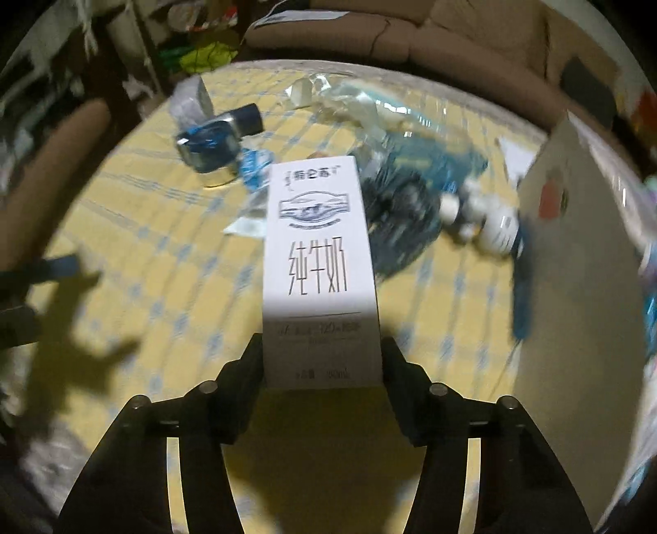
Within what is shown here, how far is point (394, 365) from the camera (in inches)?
3.67

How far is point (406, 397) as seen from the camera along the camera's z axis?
2.99 inches

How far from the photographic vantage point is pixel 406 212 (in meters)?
0.153

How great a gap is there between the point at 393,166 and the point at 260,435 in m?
0.199

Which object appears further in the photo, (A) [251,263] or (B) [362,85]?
(B) [362,85]

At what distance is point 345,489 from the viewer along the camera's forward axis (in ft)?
0.354

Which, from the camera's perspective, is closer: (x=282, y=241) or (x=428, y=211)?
(x=282, y=241)

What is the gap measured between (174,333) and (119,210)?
0.162 meters

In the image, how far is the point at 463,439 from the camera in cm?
5.1

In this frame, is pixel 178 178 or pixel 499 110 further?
pixel 499 110

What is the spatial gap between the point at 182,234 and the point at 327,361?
0.153 m

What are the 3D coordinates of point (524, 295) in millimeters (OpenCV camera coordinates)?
(150, 16, 143)

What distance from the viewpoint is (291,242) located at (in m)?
0.124

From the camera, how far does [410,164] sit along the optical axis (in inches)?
6.67

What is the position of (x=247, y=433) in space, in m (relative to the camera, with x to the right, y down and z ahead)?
(-0.044, 0.094, 0.123)

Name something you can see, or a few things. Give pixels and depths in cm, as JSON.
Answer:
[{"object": "yellow checked table", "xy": [136, 263], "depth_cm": 17.0}, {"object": "white milk carton", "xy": [318, 263], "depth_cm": 11.9}]

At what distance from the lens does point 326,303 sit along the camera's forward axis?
0.364 feet

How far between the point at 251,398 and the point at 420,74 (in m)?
0.911
